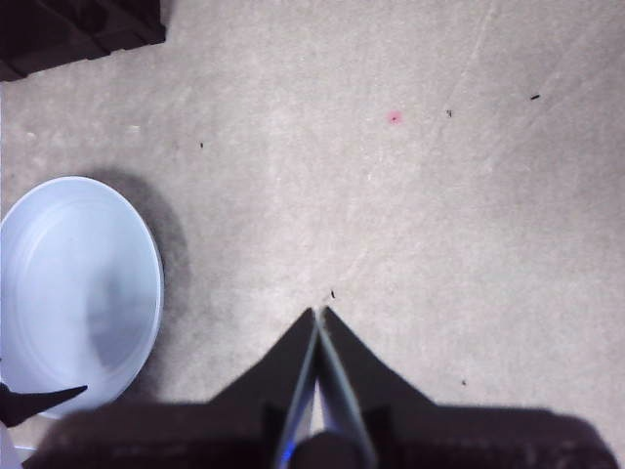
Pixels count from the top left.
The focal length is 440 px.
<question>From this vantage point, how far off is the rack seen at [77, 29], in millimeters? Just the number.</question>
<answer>368</answer>
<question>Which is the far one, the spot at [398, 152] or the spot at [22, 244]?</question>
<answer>spot at [22, 244]</answer>
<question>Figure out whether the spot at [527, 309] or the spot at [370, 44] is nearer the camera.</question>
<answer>spot at [527, 309]</answer>
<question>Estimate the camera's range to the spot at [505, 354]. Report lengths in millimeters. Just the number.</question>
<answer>281</answer>
